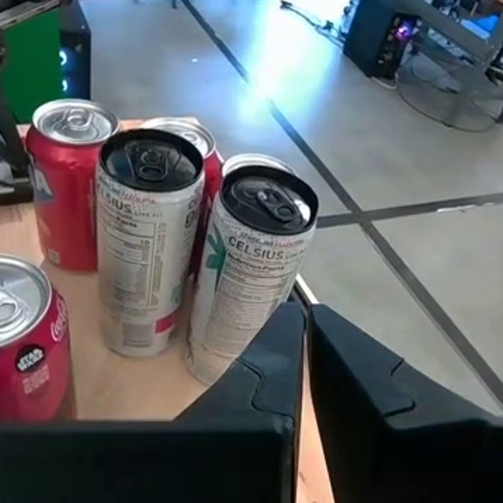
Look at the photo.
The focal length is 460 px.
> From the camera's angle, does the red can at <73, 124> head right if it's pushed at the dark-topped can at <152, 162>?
yes
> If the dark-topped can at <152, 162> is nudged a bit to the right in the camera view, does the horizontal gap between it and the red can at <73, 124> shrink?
no
